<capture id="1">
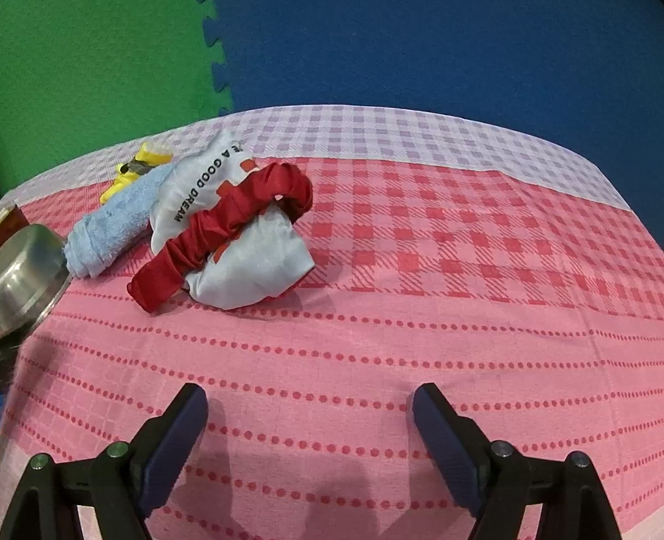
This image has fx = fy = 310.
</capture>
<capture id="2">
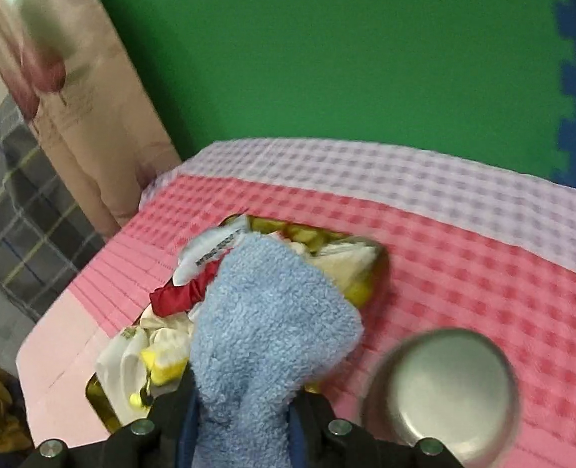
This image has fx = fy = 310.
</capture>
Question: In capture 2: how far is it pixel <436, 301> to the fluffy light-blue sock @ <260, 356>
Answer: ~20.2 centimeters.

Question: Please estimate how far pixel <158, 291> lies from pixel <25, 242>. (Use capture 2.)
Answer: ~73.6 centimeters.

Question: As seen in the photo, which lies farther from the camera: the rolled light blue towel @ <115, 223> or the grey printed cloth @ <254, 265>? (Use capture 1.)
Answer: The rolled light blue towel.

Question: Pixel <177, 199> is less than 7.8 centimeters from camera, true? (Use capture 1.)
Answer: No.

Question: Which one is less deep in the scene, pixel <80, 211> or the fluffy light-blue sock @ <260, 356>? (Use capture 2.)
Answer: The fluffy light-blue sock @ <260, 356>.

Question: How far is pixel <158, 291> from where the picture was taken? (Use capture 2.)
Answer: ~22.5 centimeters.

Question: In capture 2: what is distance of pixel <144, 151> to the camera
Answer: ~62.8 centimeters.

